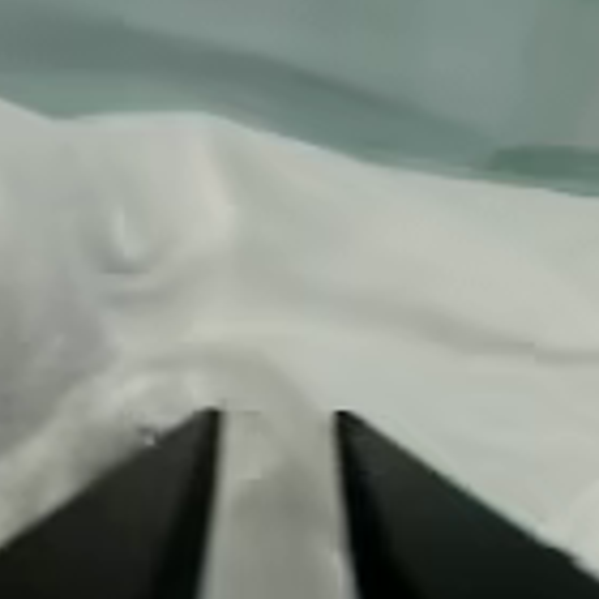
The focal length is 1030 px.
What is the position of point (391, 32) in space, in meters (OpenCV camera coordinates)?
(0.019, -0.057, 0.218)

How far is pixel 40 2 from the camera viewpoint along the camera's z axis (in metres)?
0.162

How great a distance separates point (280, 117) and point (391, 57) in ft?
0.105

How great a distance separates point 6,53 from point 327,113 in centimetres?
7.4

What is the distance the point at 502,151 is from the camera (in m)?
0.263

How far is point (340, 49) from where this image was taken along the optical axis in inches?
8.25

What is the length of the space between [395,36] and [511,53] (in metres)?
0.043

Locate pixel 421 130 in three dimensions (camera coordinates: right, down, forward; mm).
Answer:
(28, -39, 238)

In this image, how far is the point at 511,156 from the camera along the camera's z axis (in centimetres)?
26.6

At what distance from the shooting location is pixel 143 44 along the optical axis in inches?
6.99

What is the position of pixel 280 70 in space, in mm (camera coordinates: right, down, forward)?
(-4, -45, 201)

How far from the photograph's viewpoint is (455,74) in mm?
238

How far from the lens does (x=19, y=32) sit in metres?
0.161

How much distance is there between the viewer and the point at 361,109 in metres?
0.221

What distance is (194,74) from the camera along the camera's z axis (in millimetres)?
188

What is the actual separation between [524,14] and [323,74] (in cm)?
6.6

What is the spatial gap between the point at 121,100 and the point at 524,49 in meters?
0.115
